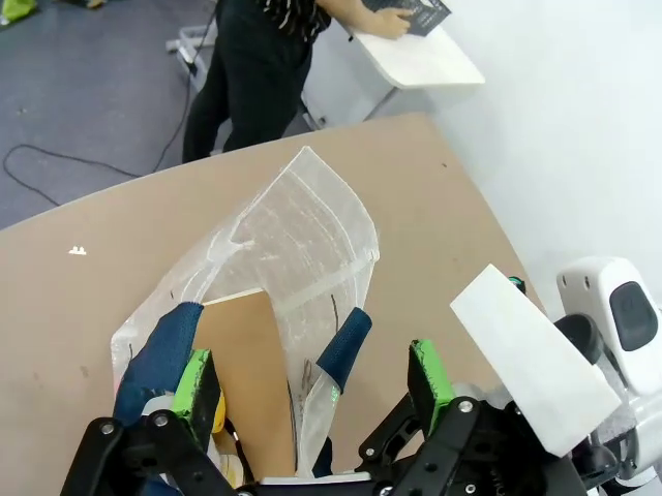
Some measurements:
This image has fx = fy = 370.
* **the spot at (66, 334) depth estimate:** 32.7 centimetres
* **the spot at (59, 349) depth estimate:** 31.7 centimetres
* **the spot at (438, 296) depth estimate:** 61.9 centimetres
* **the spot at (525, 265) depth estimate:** 127.7 centimetres
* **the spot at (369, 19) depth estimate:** 83.6 centimetres
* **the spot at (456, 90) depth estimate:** 122.3 centimetres
